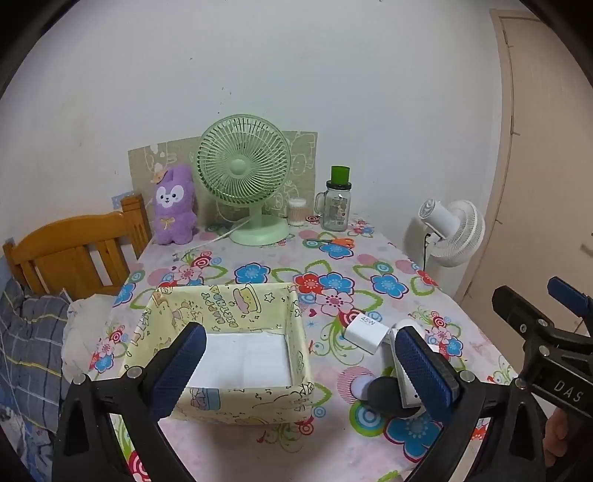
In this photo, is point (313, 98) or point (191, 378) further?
point (313, 98)

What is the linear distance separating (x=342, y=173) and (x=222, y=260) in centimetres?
38.3

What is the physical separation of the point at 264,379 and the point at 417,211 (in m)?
0.906

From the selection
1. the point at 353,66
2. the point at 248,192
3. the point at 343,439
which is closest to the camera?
the point at 343,439

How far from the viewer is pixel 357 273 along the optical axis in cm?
48.3

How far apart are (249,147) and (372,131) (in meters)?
0.473

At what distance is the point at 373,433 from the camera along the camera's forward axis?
7.92 inches

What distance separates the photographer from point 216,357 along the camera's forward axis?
0.937 feet

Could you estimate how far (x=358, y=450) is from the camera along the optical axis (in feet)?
0.604

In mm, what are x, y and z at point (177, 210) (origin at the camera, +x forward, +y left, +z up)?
(542, 326, 132)

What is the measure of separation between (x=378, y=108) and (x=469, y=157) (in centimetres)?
58.6

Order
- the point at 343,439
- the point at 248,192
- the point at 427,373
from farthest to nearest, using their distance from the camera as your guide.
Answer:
the point at 248,192, the point at 343,439, the point at 427,373

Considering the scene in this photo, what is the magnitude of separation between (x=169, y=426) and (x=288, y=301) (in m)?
0.234

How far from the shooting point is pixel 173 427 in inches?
7.50

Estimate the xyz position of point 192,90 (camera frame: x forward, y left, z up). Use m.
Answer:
(0.462, 0.300, 0.478)

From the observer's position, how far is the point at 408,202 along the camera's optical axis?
2.769ft

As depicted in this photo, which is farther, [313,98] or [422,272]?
[313,98]

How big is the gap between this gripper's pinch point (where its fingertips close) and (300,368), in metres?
0.096

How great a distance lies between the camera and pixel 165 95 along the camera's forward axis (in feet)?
1.451

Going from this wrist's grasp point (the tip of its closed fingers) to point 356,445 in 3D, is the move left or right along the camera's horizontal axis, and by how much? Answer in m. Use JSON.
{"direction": "right", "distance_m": 0.067}

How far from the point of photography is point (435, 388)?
6.3 centimetres

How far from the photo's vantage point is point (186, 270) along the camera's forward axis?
1.557ft

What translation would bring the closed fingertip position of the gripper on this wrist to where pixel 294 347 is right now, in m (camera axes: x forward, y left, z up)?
(0.108, 0.005, -0.063)

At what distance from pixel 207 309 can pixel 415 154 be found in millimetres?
868

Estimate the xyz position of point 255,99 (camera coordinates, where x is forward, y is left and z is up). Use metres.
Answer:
(0.530, 0.123, 0.457)

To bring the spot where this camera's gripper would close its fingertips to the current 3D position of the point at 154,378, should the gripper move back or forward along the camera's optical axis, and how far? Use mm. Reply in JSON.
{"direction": "back", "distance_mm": 70}

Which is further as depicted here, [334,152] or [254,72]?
[334,152]
